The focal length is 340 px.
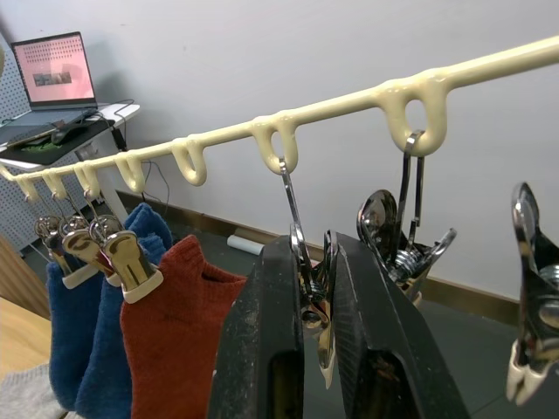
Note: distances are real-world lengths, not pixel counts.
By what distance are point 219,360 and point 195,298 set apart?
11.5 centimetres

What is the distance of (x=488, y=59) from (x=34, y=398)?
43.4cm

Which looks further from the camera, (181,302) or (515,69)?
(181,302)

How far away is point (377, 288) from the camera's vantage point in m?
0.07

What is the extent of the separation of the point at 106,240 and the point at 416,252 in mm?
124

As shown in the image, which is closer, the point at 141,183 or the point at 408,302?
the point at 408,302

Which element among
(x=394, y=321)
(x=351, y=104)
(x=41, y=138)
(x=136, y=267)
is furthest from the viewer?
(x=41, y=138)

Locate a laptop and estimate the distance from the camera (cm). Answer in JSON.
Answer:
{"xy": [59, 78], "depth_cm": 110.7}

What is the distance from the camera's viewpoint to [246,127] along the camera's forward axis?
126 mm

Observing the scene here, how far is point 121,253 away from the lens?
0.15 metres

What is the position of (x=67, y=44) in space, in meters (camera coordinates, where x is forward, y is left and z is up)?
(1.057, 0.663, 0.513)

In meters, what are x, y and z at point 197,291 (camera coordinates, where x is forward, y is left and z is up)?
(0.172, 0.041, -0.042)

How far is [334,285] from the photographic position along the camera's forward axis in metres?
0.09

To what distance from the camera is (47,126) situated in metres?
1.02

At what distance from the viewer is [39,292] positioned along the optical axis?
490mm

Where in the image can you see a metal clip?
[307,293]

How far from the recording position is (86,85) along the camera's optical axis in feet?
3.58

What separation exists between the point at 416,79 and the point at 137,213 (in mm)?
173

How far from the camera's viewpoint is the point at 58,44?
3.492 feet
